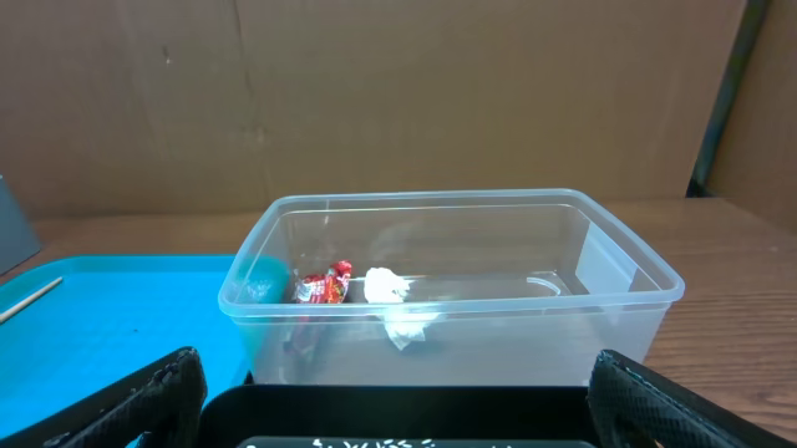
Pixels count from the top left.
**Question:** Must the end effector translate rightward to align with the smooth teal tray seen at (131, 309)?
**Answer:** No.

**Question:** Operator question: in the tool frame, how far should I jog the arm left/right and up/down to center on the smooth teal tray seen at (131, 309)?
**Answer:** Left by 27.1 cm; down by 17.9 cm.

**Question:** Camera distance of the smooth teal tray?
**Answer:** 40.9 cm.

